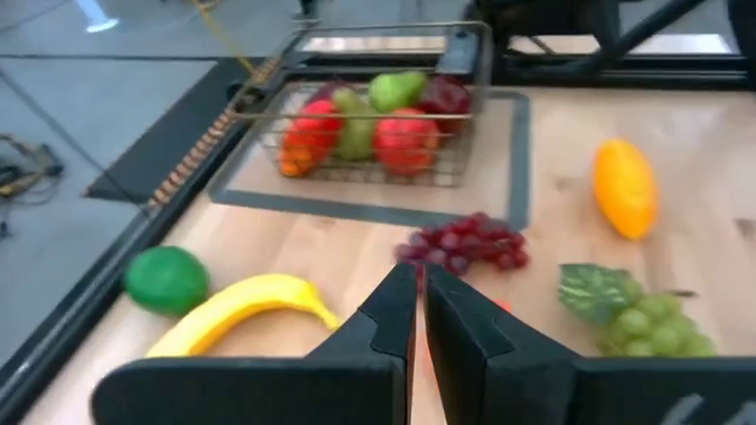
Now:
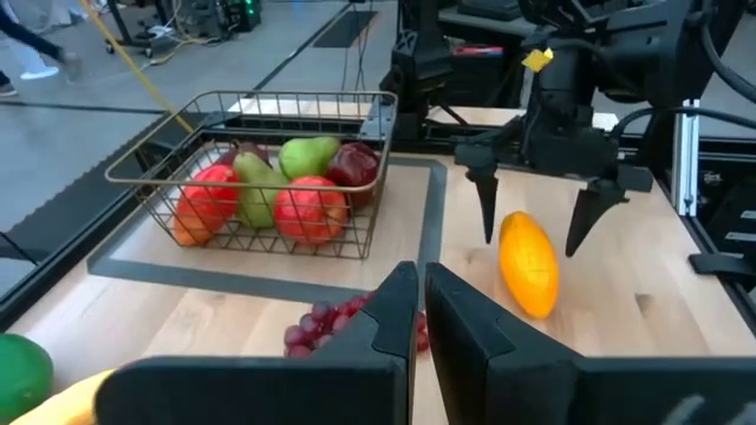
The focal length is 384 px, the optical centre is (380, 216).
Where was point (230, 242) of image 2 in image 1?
[331, 173]
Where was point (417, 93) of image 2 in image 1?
[500, 22]
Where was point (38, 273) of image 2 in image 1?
[173, 201]
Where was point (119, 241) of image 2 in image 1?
[233, 172]
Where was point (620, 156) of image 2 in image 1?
[727, 80]
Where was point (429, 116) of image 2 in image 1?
[511, 46]
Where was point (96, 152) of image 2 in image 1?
[164, 100]
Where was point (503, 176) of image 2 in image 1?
[592, 106]
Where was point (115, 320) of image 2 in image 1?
[242, 240]
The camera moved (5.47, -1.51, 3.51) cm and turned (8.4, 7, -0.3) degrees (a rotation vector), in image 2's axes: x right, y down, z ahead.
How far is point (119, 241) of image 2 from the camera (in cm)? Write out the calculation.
Match in image 1: (233, 172)
Lens distortion: small
Corrected for the turn = (233, 172) rotated by (-8.4, -7, 0.3) degrees = (177, 227)
Parallax in x = 177 - 119 = 58 px
Pixels from centre = 177 - 380 = -203 px
Depth = (focal length × move right - pixels from centre × move ahead) / parallax = (384 × 5.47 - (-203) × 3.51) / 58 = (2100.48 - (-712.53)) / 58 = 2813.01 / 58 = 48.5 cm
